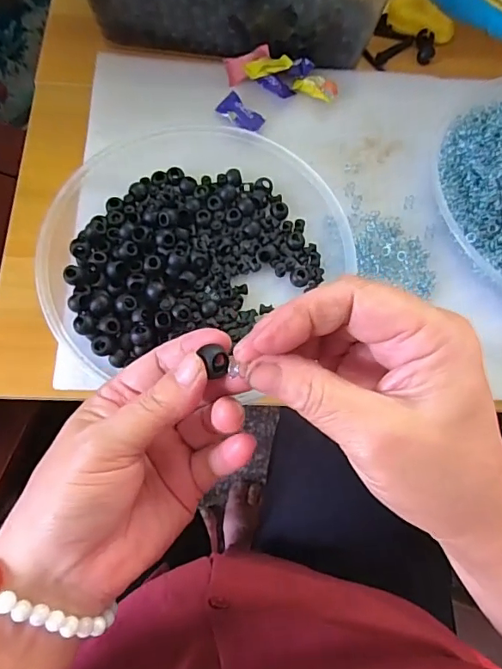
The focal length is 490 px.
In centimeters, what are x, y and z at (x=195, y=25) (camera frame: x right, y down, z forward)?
(-5.4, -30.0, 47.3)

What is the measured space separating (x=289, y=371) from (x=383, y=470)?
0.05 m

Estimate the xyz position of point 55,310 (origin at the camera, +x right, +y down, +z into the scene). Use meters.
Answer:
(-0.140, -0.017, 0.348)

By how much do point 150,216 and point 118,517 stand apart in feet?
0.85

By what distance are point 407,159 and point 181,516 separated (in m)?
0.38

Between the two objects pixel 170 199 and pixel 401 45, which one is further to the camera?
pixel 401 45

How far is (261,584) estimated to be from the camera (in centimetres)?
31.7

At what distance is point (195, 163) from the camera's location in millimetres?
429

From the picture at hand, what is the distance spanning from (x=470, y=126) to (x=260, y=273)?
9.48 inches

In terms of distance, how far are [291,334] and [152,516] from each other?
11.4 centimetres

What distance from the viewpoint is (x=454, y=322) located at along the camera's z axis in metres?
0.19

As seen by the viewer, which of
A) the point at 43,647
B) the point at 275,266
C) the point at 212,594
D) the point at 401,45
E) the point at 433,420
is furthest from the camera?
the point at 401,45

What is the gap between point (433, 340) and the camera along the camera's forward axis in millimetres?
182

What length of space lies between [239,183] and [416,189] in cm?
16.2

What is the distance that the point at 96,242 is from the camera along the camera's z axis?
39.2cm

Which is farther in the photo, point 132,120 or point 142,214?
point 132,120

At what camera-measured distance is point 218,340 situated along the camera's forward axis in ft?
0.72

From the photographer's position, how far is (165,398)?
212mm

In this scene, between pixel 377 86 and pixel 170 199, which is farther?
pixel 377 86

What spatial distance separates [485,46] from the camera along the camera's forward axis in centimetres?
55.0

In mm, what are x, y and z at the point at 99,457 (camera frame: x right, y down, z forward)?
(-63, 51, 203)

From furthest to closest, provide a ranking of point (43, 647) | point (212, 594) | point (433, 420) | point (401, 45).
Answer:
point (401, 45), point (212, 594), point (43, 647), point (433, 420)

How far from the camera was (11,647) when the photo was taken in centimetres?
20.3
